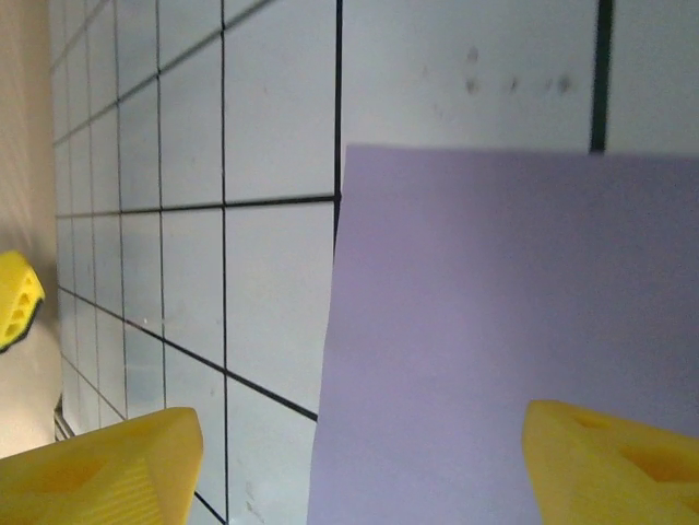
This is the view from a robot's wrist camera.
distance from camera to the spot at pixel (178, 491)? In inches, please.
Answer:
Estimated at 3.3 inches.
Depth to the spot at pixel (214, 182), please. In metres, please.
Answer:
About 0.260 metres.
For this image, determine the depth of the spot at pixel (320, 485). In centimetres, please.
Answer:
It's about 20.0 centimetres away.
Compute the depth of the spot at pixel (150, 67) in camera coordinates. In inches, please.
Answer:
About 12.9 inches from the camera.
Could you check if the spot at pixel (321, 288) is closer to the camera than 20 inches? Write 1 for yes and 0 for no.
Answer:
1
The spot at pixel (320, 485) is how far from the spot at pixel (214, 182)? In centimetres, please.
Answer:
About 17.8 centimetres.
